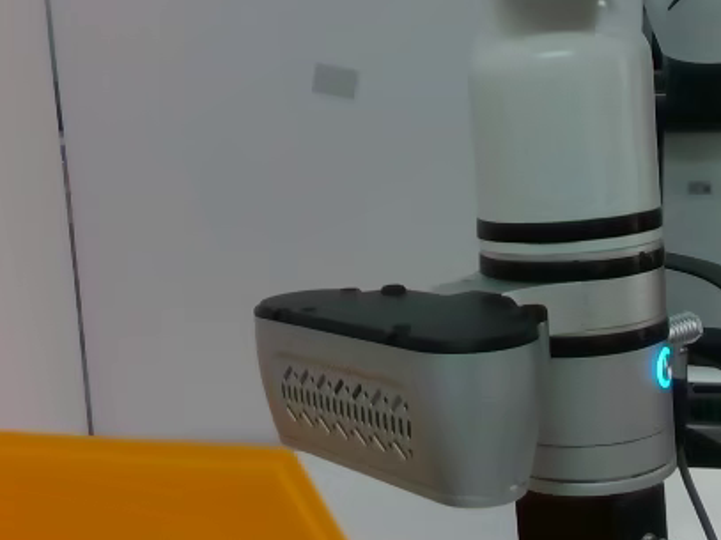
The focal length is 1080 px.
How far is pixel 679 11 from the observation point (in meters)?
2.188

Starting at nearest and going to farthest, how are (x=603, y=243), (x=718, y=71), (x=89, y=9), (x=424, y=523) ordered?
(x=603, y=243), (x=424, y=523), (x=89, y=9), (x=718, y=71)

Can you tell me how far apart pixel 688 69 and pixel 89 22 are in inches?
69.92

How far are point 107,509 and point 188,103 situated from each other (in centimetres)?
33.0

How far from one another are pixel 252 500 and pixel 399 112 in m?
0.323

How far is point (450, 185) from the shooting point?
0.716 meters

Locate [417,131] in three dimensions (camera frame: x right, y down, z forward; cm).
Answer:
(3.8, -9.2, 71.1)

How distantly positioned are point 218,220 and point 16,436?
0.277 m

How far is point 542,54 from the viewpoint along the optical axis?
0.359 meters

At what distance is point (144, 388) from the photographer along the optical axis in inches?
31.25

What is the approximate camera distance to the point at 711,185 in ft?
7.905

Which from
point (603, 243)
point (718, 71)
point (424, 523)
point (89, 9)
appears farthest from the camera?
point (718, 71)

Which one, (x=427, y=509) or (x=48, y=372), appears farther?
(x=48, y=372)

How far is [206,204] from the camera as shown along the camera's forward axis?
0.752m

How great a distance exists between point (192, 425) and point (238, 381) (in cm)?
5.0

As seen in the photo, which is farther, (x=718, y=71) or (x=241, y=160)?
(x=718, y=71)

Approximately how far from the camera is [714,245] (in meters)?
2.446

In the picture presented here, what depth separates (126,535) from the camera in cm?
49.1

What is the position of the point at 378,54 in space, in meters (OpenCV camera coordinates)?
(0.012, -0.142, 0.704)

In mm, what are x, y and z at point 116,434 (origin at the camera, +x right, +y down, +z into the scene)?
(-179, 121, 808)

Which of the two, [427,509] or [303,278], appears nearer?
[427,509]

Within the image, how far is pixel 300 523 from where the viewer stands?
46.6cm

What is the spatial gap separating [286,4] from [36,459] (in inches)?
13.71
